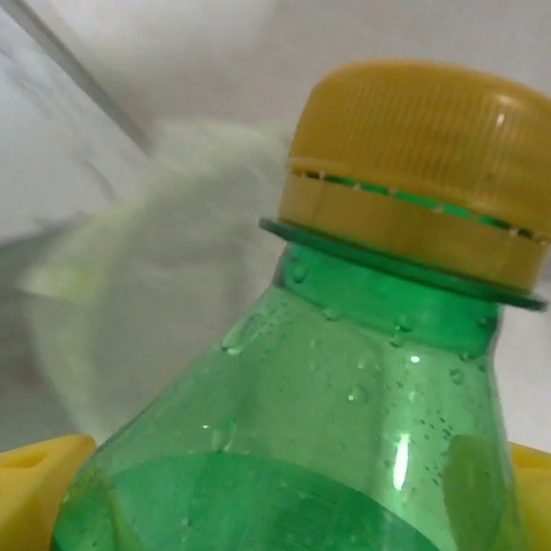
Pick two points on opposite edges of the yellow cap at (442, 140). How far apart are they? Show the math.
Physical span ≈ 2.6 cm
Edge pixels: (406, 259), (464, 69)
Span in pixels = √((464 − 406)² + (259 − 69)²) = 199 px
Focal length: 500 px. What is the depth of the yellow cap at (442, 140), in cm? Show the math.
Distance from the camera = focal length × physical span / span in pixels = 500 × 2.6 / 199 = 6.5 cm
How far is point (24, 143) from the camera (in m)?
0.46
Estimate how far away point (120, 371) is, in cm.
23.6
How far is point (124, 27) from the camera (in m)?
0.50
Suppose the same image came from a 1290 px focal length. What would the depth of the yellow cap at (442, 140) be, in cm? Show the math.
Distance from the camera = focal length × physical span / span in pixels = 1290 × 2.6 / 199 = 16.9 cm
